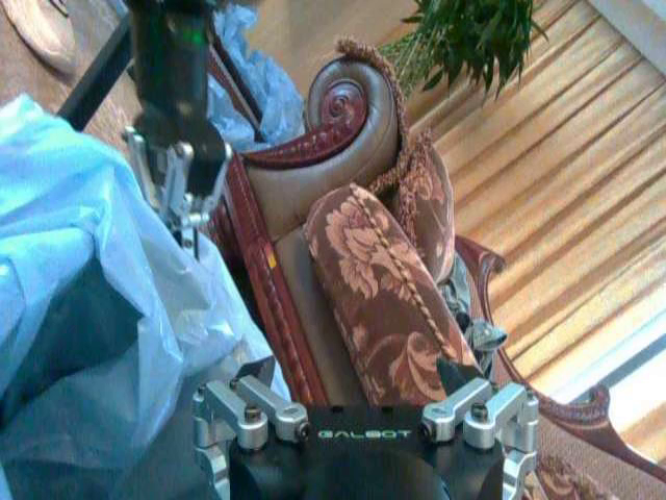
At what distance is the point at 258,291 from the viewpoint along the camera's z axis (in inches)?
34.61

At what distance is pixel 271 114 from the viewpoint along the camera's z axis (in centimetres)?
147.4

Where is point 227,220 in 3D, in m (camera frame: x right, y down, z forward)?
(-0.313, -0.078, 0.970)

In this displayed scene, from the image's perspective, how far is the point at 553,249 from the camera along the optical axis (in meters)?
2.090

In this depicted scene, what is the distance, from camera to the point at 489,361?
116.6 cm

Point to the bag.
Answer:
[94,281]

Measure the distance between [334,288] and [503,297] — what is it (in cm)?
170.9

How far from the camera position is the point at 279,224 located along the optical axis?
3.002 feet

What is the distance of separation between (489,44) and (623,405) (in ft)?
5.547

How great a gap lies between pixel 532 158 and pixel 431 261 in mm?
1790

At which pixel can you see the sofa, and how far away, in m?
(331, 344), 0.790 m

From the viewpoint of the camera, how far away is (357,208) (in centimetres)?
78.3

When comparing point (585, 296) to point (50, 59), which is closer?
point (50, 59)

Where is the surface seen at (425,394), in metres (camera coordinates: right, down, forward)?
(0.167, 0.195, 0.638)

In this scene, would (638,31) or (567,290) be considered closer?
(567,290)

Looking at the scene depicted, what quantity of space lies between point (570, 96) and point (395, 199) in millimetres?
2173

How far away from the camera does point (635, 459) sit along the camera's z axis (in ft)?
4.384

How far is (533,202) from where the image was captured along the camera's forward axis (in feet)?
7.209

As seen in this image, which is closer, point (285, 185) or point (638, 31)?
point (285, 185)
